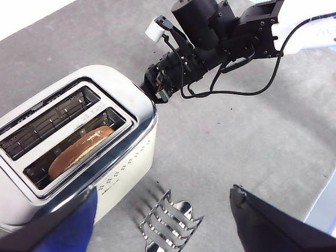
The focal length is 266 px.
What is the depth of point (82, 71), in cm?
40.8
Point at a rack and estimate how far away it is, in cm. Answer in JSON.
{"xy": [168, 226], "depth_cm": 48.2}
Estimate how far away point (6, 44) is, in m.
0.649
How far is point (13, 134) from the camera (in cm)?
35.2
